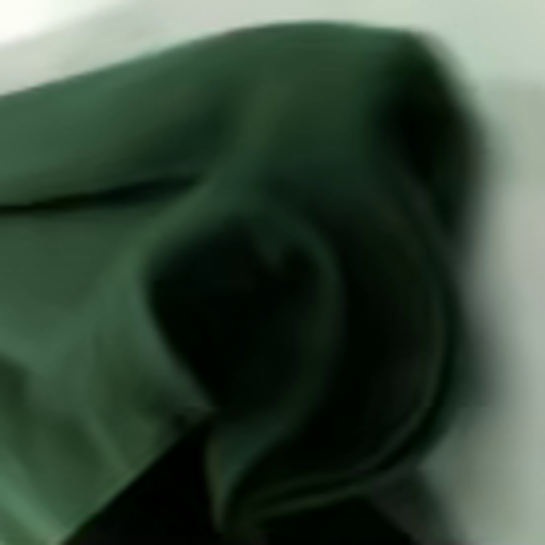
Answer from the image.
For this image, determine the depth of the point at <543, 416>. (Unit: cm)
Around 16 cm
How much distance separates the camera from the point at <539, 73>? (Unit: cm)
Around 14 cm
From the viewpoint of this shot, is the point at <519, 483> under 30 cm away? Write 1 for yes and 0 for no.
1
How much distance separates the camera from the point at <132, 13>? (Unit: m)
Around 0.20 m
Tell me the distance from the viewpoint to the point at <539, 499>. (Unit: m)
Around 0.16 m
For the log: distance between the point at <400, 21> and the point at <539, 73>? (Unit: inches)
Around 1 in
